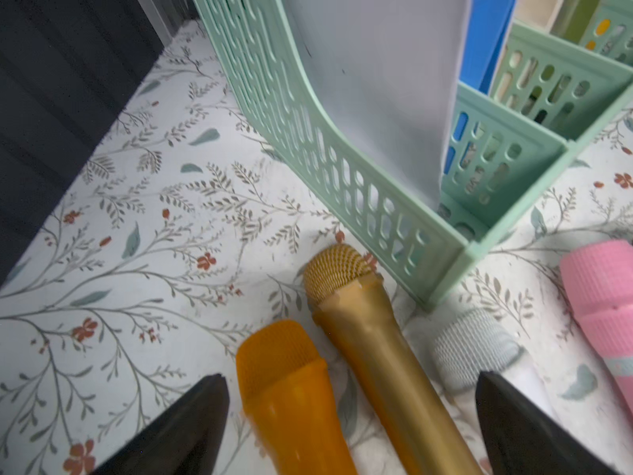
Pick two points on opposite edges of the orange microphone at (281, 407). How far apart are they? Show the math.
Physical size ≈ 4.3 cm
Opposite edges: (248, 417), (332, 393)
Apparent size = √((332 - 248)² + (417 - 393)²) = 87 px
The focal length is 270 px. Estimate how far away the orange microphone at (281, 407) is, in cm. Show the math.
Depth = focal length × physical size / apparent size = 270 × 4.3 / 87 = 13.3 cm
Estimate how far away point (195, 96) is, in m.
0.306
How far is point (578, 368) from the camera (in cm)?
16.9
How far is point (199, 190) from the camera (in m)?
0.245
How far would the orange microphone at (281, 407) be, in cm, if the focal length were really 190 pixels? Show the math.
Depth = focal length × physical size / apparent size = 190 × 4.3 / 87 = 9.4 cm
